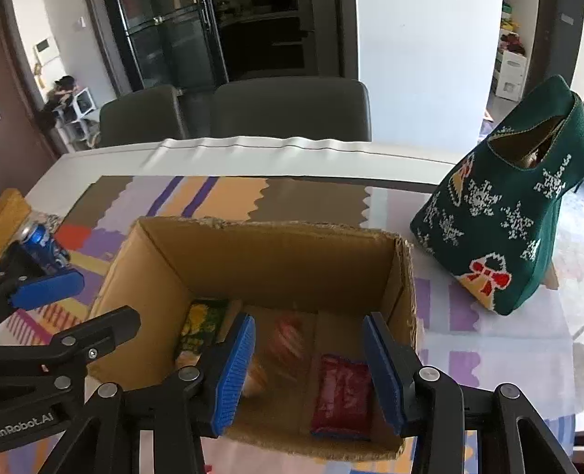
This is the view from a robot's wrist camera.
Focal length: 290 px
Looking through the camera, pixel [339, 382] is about 23.8 cm away.
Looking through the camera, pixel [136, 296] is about 23.5 cm away.
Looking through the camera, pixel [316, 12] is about 106.0 cm away.
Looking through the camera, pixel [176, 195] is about 50.4 cm away.
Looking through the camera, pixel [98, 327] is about 10.6 cm away.
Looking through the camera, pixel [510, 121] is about 19.9 cm away.
